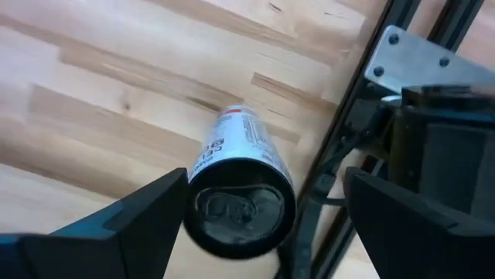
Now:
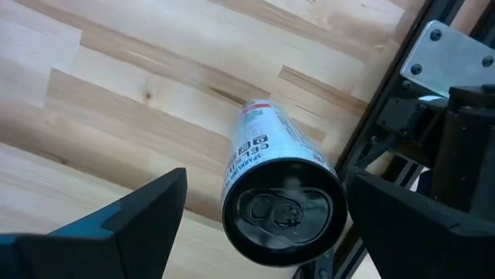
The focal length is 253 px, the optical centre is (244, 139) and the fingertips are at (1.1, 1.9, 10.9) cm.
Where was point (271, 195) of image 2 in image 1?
[225, 193]
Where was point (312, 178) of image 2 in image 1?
[261, 176]
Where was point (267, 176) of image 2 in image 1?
[219, 176]
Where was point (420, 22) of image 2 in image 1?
[380, 28]
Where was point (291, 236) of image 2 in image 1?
[246, 231]
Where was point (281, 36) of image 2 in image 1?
[251, 45]
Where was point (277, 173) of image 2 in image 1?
[228, 173]
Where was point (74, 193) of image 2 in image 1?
[56, 204]
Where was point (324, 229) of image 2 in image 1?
[278, 223]
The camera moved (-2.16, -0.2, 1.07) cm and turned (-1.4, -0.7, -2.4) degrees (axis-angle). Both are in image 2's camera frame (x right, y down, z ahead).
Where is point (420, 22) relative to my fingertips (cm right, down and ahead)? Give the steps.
Match in image 1: (380, 28)
Lens distortion: small
With the camera's turn undone = (380, 28) rotated by (1.4, 0.7, 2.4) degrees = (390, 26)
Disparity in x = 390 - 420 = -30 px
Pixels from centre = 390 - 244 = 146 px
Depth = (focal length * move right - pixels from centre * move ahead) / disparity = (253 * (-2.16) - 146 * 1.07) / (-30) = (-546.48 - 156.22) / (-30) = -702.7 / (-30) = 23.4 cm
Right of the camera ≈ 16.5 cm
Down from the camera ≈ -10.9 cm
Offset = (right, down, depth) - fingertips = (16.5, -10.9, 23.4) - (1.1, 1.9, 10.9) = (15.4, -12.8, 12.5) cm
Between the fingers? no
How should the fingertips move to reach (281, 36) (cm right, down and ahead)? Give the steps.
Match in image 1: (251, 45)
Lens distortion: small
With the camera's turn undone = (251, 45) rotated by (1.4, 0.7, 2.4) degrees = (258, 38)
Disparity in x = 258 - 281 = -23 px
Pixels from centre = 258 - 244 = 14 px
Depth = (focal length * move right - pixels from centre * move ahead) / disparity = (253 * (-2.16) - 14 * 1.07) / (-23) = (-546.48 - 14.98) / (-23) = -561.46 / (-23) = 24.4 cm
Right of the camera = (x - centre x) * depth / focal length = (281 - 244) * 24.4 / 253 = 3.6 cm
Down from the camera = (y - centre y) * depth / focal length = (36 - 139) * 24.4 / 253 = -9.9 cm
Offset = (right, down, depth) - fingertips = (3.6, -9.9, 24.4) - (1.1, 1.9, 10.9) = (2.5, -11.8, 13.5) cm
Between the fingers? no
